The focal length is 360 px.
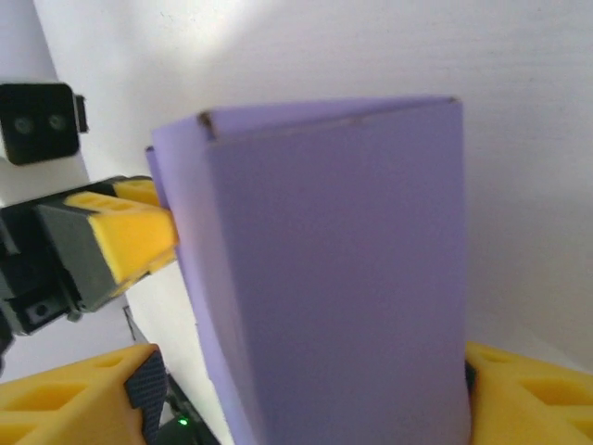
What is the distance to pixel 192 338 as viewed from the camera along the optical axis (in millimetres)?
361

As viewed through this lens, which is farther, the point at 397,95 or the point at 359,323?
the point at 397,95

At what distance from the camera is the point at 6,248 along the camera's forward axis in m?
0.16

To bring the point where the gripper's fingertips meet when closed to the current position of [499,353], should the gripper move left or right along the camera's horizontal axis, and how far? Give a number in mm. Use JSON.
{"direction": "right", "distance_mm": 44}

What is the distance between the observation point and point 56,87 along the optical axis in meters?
0.17

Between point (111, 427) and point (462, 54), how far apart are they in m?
0.11

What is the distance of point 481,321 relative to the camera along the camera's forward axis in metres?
0.11

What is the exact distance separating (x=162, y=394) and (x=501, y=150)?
10.4 centimetres

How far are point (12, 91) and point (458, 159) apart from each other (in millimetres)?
180

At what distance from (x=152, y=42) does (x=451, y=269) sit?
24.0cm

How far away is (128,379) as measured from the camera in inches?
2.90

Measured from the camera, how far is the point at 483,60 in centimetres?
8.6

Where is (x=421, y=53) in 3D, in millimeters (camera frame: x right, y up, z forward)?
(33, 46, 97)

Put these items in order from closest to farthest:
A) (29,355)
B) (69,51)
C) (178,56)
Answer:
(178,56) < (69,51) < (29,355)

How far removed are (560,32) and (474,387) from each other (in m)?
0.07

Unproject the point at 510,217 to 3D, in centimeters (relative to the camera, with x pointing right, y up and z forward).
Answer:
(5.4, 0.1, 9.2)

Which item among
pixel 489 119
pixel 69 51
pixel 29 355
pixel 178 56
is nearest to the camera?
pixel 489 119

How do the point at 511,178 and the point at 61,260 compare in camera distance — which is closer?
the point at 511,178

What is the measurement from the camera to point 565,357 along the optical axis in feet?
0.30

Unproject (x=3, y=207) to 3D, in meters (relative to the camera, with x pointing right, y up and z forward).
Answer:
(-0.132, 0.007, 0.160)

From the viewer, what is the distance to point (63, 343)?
0.64 metres

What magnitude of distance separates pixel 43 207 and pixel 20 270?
0.03 m

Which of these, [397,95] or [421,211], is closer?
[421,211]

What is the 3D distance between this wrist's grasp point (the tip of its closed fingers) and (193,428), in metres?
0.47

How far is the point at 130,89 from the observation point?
0.29 meters

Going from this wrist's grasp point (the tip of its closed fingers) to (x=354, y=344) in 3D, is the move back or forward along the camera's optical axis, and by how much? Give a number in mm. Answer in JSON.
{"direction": "back", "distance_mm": 29}

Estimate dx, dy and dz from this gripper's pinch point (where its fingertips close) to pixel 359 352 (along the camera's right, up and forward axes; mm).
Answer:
(10, 12, -28)
